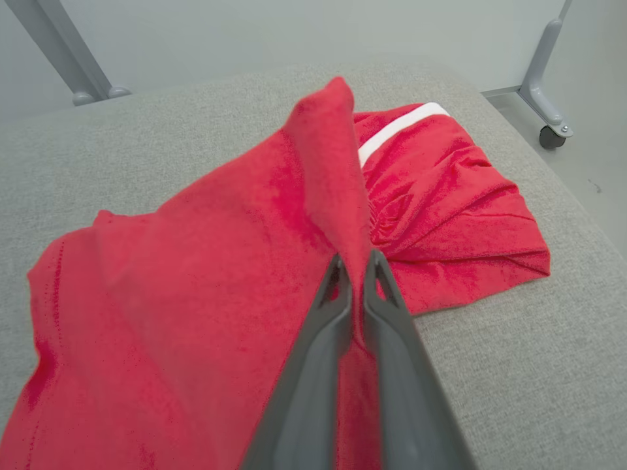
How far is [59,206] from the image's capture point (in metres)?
0.254

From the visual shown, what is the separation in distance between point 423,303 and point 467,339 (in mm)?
33

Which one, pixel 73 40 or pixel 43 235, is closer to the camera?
pixel 43 235

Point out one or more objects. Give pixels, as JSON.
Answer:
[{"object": "red cloth", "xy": [202, 281]}]

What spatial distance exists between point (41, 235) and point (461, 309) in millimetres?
291

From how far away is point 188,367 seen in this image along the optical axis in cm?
15.0

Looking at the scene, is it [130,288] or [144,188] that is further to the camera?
[144,188]

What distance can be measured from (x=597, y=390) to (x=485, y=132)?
0.721ft

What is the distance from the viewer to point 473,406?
162 mm

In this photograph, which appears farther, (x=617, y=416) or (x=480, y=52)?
(x=480, y=52)

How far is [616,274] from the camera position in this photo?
193 mm

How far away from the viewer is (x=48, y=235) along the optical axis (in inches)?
9.41

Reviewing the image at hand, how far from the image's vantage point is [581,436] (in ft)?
0.485

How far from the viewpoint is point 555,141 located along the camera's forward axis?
0.833 m

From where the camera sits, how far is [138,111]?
0.320 metres

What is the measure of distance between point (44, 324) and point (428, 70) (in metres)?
0.398

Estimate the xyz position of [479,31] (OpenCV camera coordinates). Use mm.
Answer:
(366, -452, 667)

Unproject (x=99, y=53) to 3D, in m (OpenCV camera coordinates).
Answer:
(-0.379, -0.323, 0.588)
